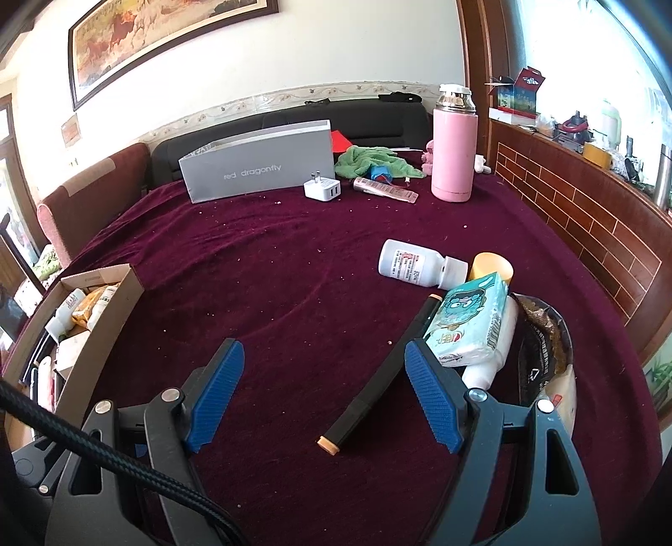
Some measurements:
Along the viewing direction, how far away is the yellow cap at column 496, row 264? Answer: around 19.1 cm
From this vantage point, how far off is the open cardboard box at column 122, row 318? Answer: around 22.0 cm
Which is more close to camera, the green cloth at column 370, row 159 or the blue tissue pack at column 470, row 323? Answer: the blue tissue pack
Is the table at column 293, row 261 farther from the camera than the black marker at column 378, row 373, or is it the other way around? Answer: the table
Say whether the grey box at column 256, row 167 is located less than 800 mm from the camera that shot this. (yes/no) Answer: yes
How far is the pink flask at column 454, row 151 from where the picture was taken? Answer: around 30.2 cm
